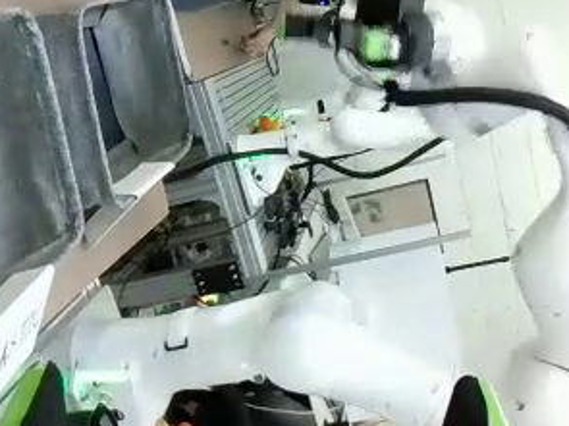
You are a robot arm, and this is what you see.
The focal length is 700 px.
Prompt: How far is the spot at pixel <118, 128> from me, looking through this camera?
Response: About 0.939 meters.

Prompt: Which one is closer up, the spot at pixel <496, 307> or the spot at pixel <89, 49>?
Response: The spot at pixel <89, 49>.

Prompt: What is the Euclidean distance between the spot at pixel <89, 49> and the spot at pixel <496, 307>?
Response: About 3.086 meters.

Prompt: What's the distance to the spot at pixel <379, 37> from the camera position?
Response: About 0.675 meters.

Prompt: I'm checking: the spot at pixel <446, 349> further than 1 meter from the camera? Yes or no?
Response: Yes.

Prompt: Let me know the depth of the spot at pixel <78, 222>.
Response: About 0.629 meters.

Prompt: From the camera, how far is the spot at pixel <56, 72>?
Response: About 0.664 meters.

